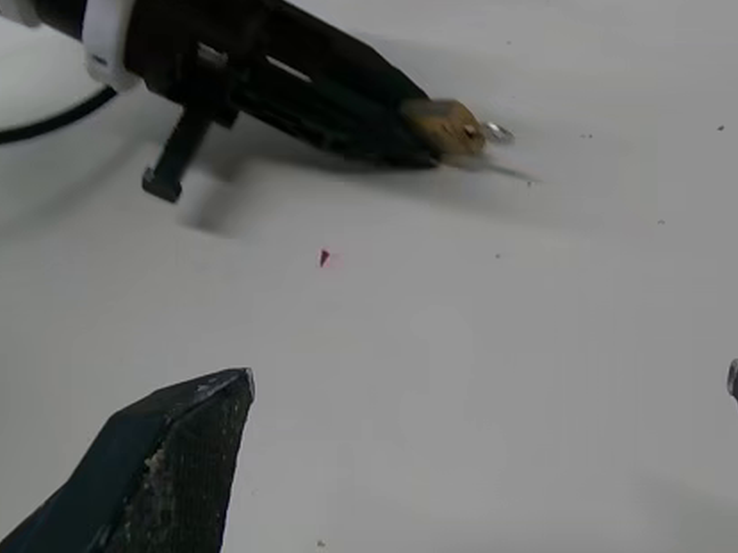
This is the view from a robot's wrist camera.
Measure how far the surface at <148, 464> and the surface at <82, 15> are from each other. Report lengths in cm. They're about 21.7 cm apart.
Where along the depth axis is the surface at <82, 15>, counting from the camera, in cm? 24.5 cm.
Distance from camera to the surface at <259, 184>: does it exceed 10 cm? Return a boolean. true
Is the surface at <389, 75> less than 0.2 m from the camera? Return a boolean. false
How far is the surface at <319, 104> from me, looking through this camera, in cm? The camera is 25.3 cm from the surface at <319, 104>.
